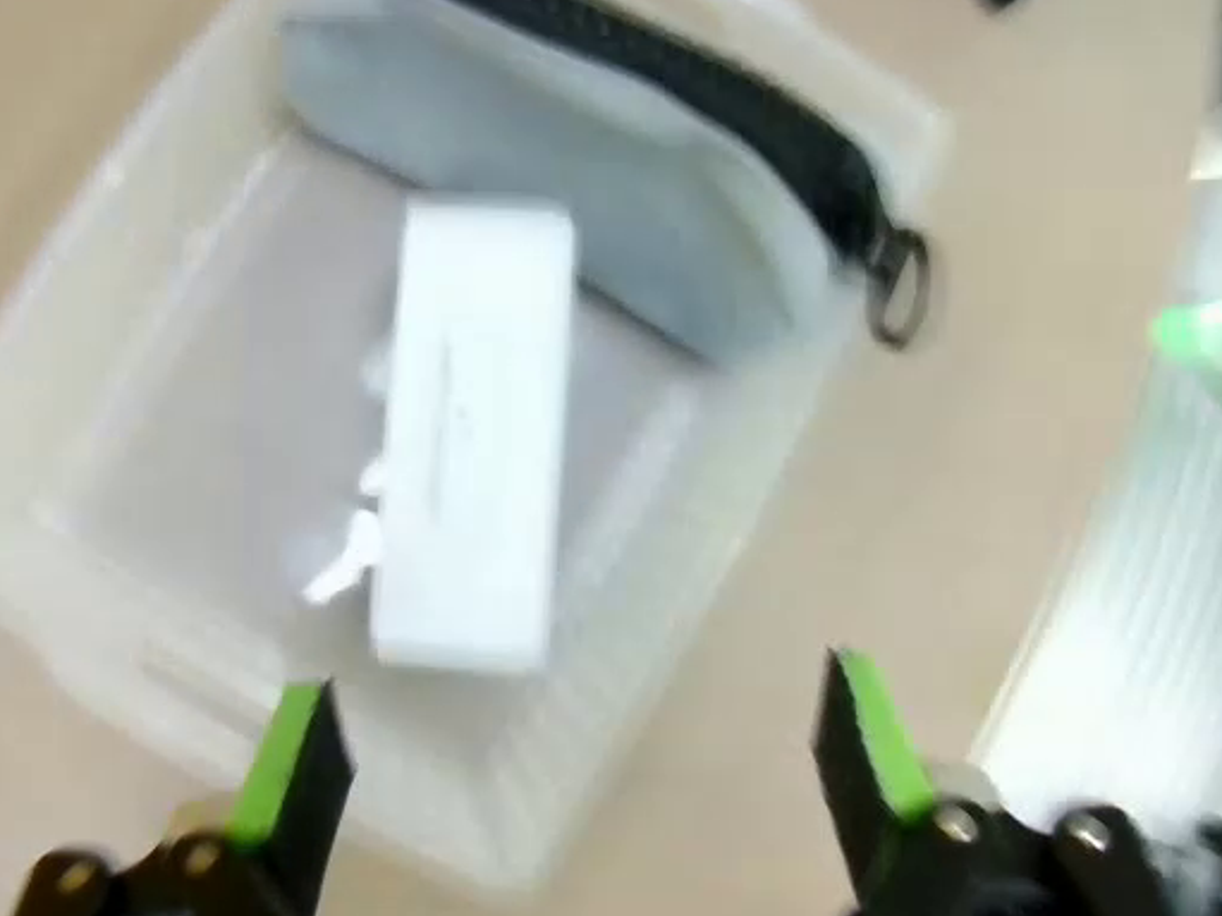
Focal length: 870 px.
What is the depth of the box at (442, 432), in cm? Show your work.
Real size ≈ 13.3 cm
Opposite edges: (422, 669), (463, 200)
Apparent size = √((463 - 422)² + (669 - 200)²) = 471 px
Depth = focal length × real size / apparent size = 870 × 13.3 / 471 = 24.6 cm
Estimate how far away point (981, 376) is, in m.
0.345
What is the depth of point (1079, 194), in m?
0.362
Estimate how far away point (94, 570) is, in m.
0.280
